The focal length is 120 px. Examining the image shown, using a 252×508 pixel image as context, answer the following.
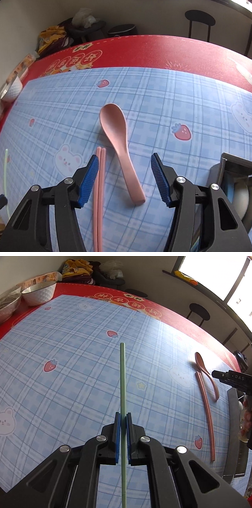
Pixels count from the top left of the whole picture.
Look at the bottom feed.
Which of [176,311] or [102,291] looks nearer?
[102,291]

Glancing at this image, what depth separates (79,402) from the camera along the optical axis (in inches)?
6.78

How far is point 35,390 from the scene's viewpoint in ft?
0.522

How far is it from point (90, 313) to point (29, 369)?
0.236m

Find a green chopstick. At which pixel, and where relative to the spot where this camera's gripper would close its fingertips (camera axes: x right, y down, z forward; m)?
[122, 380], offset (0.001, -0.040, 0.009)

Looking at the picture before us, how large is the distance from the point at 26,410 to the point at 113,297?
491mm

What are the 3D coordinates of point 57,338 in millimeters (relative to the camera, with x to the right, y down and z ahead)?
(-155, -99, 225)

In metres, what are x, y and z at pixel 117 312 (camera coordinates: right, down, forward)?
(-0.027, -0.226, 0.339)

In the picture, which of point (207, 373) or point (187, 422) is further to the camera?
point (207, 373)

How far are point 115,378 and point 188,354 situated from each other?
9.50 inches

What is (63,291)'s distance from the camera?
14.73 inches

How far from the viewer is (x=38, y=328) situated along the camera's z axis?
0.752 feet

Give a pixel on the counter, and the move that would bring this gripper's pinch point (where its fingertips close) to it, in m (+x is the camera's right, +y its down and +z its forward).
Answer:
(65,364), offset (-0.107, -0.070, 0.069)

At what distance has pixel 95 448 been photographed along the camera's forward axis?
0.065 metres

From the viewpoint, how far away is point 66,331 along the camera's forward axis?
0.799 feet

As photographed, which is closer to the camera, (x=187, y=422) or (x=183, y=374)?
(x=187, y=422)

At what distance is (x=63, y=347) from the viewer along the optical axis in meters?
0.217

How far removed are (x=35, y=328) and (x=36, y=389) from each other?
0.643ft

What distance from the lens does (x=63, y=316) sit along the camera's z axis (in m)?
0.271
